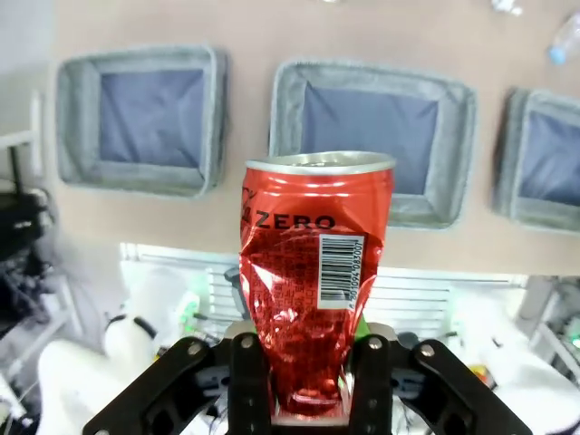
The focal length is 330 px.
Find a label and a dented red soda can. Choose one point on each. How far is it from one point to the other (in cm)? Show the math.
Label: pixel (341, 251), depth ≈ 9.4 cm
Dented red soda can: pixel (314, 208), depth ≈ 9.0 cm
Gap across the image ≈ 1.4 cm
Depth gap = 9.4 − 9.0 = 0.4 cm
Total distance = √(gap across the image² + depth gap²) = √(1.4² + 0.4²) = 1.5 cm
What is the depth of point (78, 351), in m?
0.482
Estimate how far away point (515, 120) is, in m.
0.417
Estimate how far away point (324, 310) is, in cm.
9.9
